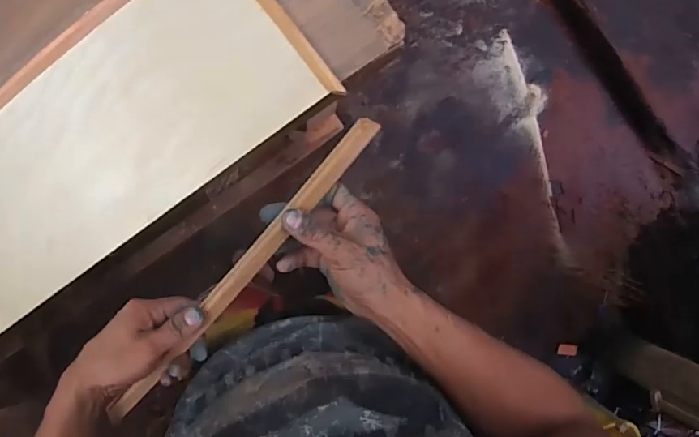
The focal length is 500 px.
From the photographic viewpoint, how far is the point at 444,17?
4.490ft

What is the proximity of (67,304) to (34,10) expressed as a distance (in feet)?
2.85

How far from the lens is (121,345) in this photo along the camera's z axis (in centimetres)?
39.4

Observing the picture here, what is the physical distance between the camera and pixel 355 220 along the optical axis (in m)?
0.45

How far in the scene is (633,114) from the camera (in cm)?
141.5

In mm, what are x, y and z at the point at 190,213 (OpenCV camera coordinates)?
(-375, -9, 1148)

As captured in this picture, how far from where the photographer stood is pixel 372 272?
0.42 meters

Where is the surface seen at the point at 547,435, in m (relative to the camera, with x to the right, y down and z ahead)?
(0.171, 0.182, 0.366)

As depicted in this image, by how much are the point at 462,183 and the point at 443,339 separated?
3.227 ft

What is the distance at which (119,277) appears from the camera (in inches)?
43.74

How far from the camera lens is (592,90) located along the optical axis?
1.43 metres

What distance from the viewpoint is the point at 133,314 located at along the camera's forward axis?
16.17 inches

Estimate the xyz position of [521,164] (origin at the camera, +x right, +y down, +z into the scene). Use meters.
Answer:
(0.508, -0.145, 1.404)

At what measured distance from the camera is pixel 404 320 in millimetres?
438
